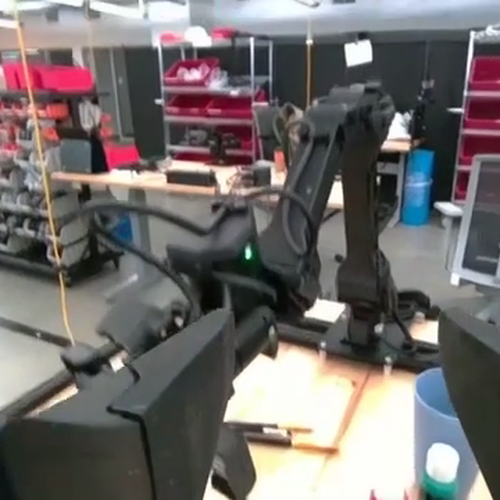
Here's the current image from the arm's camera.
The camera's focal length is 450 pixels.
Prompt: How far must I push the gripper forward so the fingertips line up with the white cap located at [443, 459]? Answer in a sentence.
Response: In the pointing direction, the distance still to close between the jaws and the white cap located at [443, 459] is 22.0 centimeters.

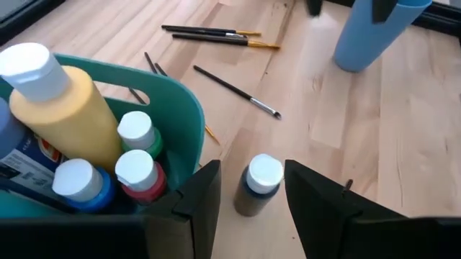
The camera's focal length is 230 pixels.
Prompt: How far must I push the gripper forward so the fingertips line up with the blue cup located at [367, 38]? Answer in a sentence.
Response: In the pointing direction, the distance still to close between the jaws and the blue cup located at [367, 38] is 25.4 centimeters.

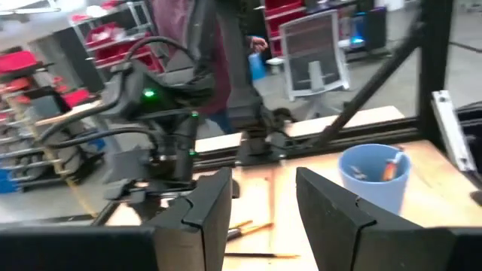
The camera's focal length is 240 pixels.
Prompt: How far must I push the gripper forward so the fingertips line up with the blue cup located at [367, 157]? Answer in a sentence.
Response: In the pointing direction, the distance still to close between the jaws and the blue cup located at [367, 157] is 23.5 centimeters.

